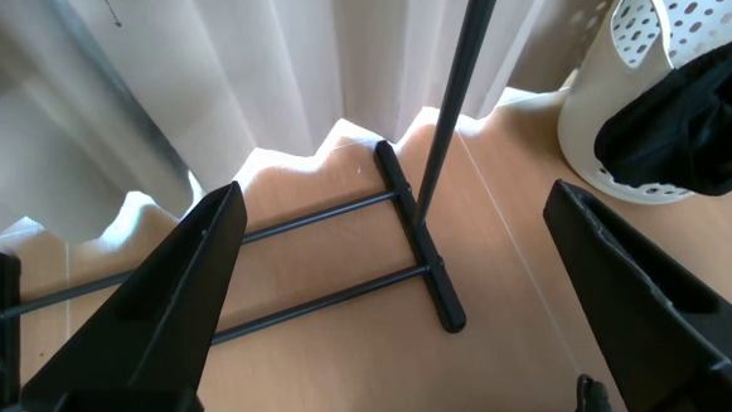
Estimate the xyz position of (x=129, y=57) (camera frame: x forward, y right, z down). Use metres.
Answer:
(0.501, -0.287, -0.180)

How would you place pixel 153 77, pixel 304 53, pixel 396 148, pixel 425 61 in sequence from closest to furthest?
pixel 153 77, pixel 304 53, pixel 425 61, pixel 396 148

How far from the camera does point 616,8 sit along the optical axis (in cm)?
62.5

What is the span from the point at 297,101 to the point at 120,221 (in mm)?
451

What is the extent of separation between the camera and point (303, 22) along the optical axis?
0.608 metres

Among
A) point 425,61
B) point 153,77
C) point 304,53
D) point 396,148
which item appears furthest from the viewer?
point 396,148

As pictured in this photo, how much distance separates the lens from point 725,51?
0.541 metres

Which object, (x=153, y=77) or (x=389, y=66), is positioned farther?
(x=389, y=66)

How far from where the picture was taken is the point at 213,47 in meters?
0.618

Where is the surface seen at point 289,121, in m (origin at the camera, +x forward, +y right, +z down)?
(0.755, -0.140, -0.153)

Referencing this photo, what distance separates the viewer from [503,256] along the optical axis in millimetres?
802

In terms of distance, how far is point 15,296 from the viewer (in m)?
0.759

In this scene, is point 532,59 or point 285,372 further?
point 532,59

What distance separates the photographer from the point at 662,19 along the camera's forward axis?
539mm

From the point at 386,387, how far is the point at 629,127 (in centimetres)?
56.9

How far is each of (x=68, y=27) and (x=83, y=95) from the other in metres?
0.085

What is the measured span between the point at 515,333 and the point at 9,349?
888 millimetres

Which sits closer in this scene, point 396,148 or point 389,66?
point 389,66

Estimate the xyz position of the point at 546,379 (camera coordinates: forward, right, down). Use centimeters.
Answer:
(69.7, 30.9, 29.9)

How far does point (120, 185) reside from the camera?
0.785m

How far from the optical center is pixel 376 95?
2.542ft

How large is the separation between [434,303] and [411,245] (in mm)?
120

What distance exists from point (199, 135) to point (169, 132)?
6.8cm
